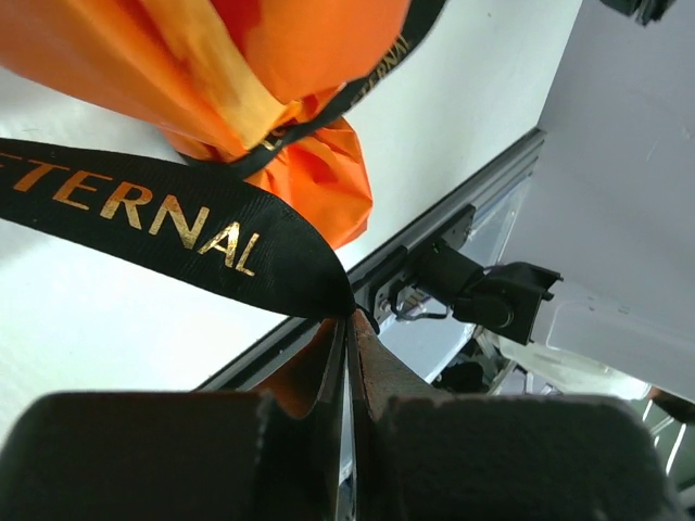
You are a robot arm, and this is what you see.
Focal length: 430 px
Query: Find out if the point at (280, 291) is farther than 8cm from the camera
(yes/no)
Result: yes
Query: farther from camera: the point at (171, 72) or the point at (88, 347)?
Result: the point at (88, 347)
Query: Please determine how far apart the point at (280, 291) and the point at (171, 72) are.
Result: 6.7cm
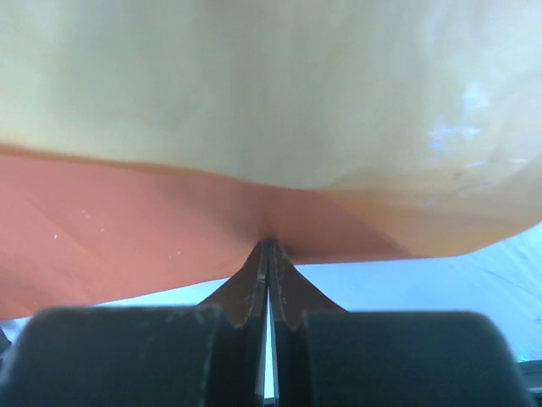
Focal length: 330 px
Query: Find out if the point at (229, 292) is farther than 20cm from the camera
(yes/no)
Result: no
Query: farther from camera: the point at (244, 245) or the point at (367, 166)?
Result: the point at (244, 245)
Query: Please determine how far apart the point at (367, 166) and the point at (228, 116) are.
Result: 4.6cm
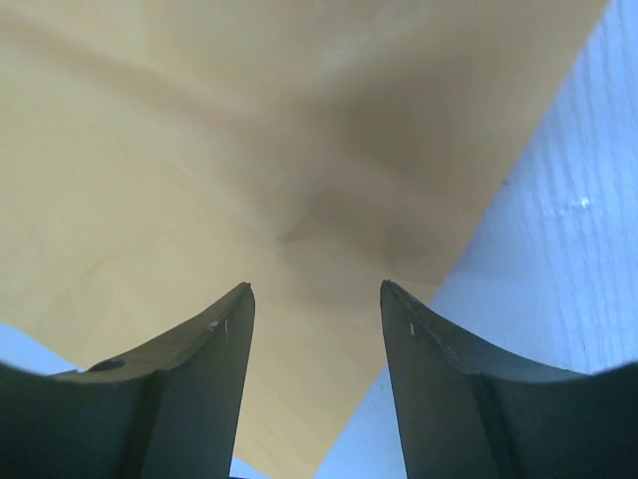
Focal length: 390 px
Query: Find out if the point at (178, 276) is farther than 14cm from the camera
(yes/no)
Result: yes
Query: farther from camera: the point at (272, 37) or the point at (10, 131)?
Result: the point at (10, 131)
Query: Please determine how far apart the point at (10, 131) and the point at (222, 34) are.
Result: 14.4cm
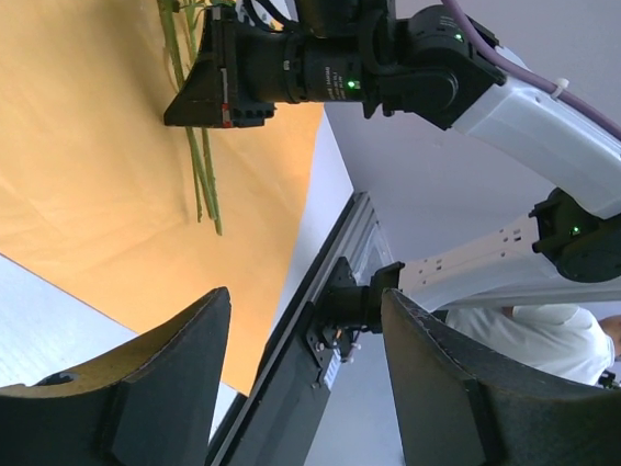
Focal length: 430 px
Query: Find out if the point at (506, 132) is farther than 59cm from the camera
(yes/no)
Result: no
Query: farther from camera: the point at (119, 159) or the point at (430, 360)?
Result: the point at (119, 159)
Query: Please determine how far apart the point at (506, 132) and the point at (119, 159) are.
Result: 32.8cm
